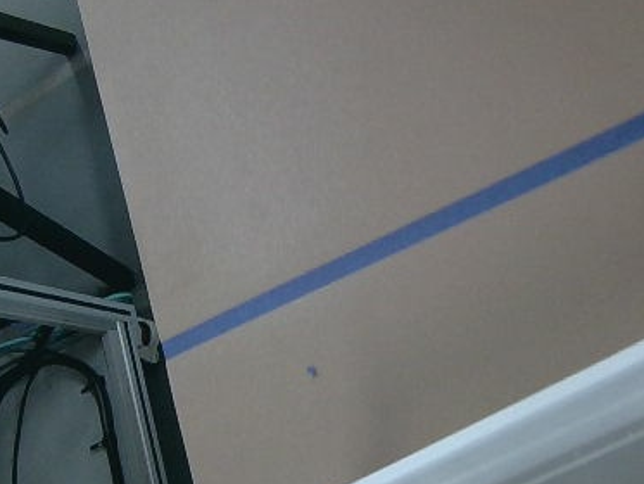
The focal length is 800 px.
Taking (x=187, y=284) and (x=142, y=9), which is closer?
(x=187, y=284)

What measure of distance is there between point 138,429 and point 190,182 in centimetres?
95.7

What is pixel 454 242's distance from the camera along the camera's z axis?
349mm

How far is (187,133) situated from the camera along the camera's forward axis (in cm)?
43.2

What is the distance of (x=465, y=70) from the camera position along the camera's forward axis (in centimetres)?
36.5

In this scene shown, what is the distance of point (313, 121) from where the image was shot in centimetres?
39.7

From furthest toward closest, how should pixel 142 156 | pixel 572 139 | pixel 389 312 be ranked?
pixel 142 156 → pixel 389 312 → pixel 572 139

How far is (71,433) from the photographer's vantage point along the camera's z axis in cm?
136.1

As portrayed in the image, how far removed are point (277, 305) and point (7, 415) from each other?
1.220m

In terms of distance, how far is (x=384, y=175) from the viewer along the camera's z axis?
0.373 m

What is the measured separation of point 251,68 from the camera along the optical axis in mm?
422

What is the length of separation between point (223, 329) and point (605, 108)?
0.661 feet

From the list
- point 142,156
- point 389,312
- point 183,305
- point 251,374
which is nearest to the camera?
point 389,312

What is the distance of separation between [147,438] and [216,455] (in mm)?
962

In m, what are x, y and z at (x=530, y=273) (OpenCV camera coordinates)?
(0.086, 0.013, 0.331)

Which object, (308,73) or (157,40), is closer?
(308,73)

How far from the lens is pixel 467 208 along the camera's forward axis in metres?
0.350

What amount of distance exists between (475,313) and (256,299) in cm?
11.1

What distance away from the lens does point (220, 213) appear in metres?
0.411

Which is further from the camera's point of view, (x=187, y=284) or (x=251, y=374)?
(x=187, y=284)

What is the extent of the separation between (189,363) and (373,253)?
11.2 cm

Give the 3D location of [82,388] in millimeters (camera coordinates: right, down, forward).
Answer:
(-411, 250, 1371)

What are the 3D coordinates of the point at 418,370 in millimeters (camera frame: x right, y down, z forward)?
(42, 56, 344)
